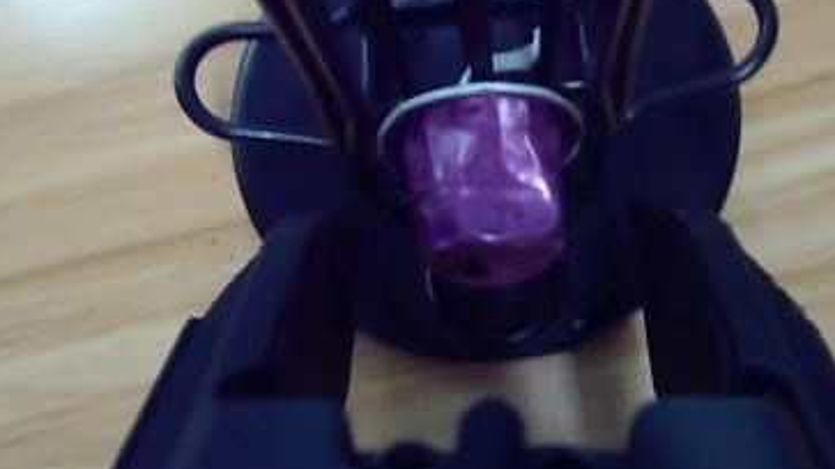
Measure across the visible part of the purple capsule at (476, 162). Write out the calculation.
True size ≈ 3.2 cm
Opposite edges: (465, 286), (484, 80)
Size in the image = sqrt((484 - 465)^2 + (286 - 80)^2) = 207 px
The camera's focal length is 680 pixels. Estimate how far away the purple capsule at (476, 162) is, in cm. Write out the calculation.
Depth = focal length * true size / size in the image = 680 * 3.2 / 207 = 10.5 cm
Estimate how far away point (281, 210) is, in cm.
14.3
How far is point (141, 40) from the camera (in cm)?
16.4
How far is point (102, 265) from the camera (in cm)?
15.0
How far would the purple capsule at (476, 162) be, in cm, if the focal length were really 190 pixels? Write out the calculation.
Depth = focal length * true size / size in the image = 190 * 3.2 / 207 = 2.9 cm
